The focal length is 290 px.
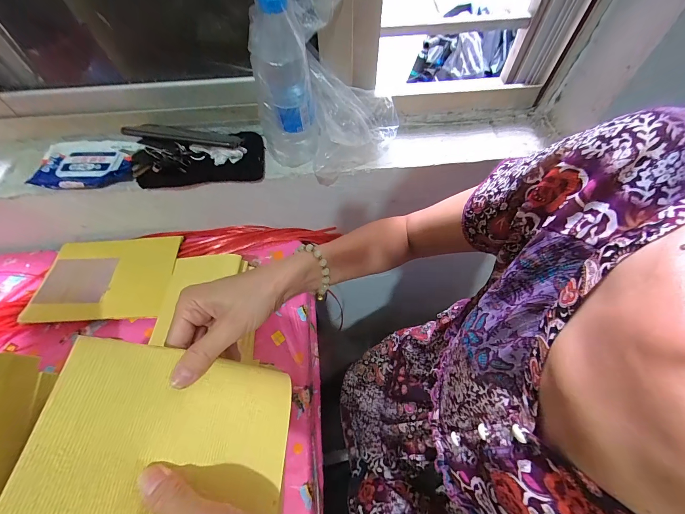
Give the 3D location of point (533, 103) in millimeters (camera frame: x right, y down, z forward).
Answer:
(333, -267, 506)

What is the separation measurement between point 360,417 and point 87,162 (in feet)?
2.166

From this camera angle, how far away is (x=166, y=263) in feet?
1.717

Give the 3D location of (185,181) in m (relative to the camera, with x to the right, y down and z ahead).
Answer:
(-0.262, -0.126, 0.487)

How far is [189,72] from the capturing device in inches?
37.77

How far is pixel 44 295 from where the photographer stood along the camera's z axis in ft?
1.650

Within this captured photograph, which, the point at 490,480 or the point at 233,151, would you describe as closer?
the point at 490,480

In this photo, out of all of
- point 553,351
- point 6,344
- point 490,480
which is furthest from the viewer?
point 6,344

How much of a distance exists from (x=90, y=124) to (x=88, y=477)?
1.879 ft

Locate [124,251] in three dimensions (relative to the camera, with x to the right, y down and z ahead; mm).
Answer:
(-411, -11, 548)

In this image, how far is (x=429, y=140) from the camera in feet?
1.725

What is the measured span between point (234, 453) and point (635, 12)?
696 mm

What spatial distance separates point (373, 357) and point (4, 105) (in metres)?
0.769

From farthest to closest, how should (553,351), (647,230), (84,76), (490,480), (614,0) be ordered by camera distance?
(84,76), (614,0), (490,480), (553,351), (647,230)

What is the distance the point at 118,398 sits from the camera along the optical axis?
203 mm

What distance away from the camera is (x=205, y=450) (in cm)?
21.8

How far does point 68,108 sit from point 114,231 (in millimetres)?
217

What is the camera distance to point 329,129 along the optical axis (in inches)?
17.27

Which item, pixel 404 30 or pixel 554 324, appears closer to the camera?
pixel 554 324

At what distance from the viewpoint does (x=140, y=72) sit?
0.978m

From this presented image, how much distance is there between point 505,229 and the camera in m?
0.272

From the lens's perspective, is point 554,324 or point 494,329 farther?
point 494,329

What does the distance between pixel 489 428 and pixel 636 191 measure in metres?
0.216
